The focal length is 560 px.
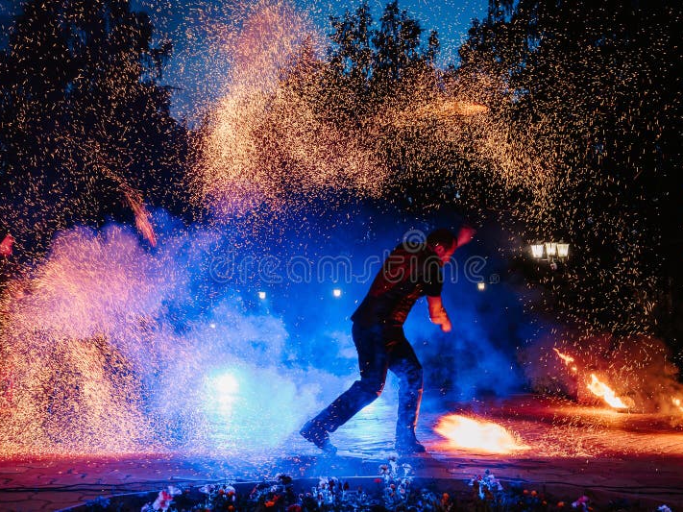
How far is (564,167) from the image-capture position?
12.7 metres

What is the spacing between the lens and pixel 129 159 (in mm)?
20309

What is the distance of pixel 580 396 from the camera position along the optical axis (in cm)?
934

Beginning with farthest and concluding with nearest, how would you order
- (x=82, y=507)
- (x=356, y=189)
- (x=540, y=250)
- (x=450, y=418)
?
1. (x=356, y=189)
2. (x=540, y=250)
3. (x=450, y=418)
4. (x=82, y=507)

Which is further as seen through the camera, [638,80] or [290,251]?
[290,251]

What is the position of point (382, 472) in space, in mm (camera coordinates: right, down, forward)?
(279, 1458, 3764)

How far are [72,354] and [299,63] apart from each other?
14.5 metres

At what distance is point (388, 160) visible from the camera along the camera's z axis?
2037 centimetres

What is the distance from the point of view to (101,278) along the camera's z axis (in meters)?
11.0

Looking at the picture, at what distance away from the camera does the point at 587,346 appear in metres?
9.98

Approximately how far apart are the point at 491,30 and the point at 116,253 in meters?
11.3

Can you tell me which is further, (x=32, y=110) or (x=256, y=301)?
(x=256, y=301)

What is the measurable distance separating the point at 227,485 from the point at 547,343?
9.38 m

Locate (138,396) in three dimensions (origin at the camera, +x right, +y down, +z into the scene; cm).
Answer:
(-329, 228, 915)

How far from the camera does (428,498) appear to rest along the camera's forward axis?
9.80 ft

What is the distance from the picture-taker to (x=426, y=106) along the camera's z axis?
62.0 ft

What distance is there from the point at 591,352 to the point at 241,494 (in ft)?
26.6

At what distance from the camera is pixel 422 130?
1935 cm

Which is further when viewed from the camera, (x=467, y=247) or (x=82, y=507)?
(x=467, y=247)

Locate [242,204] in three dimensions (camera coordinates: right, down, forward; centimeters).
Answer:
(-405, -213, 2304)

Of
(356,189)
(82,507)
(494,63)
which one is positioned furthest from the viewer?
(356,189)

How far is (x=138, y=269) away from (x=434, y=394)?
7287 millimetres

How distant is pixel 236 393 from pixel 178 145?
42.2 feet
